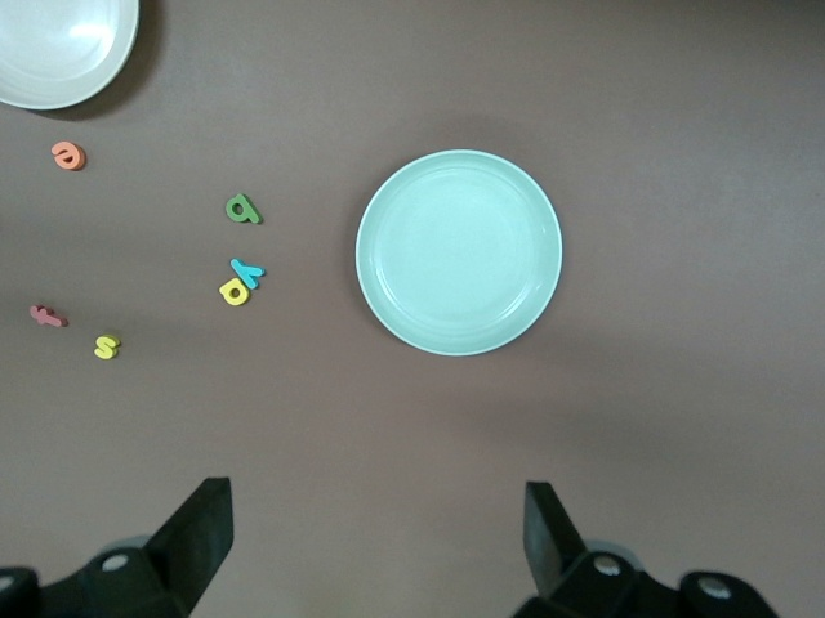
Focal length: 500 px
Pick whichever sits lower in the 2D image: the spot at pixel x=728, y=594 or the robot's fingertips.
the spot at pixel x=728, y=594
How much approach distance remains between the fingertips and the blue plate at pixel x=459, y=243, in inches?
13.6 inches
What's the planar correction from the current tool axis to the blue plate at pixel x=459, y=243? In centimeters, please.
right 5.8 centimeters and up 8.7 centimeters
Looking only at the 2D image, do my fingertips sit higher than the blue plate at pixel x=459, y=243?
no
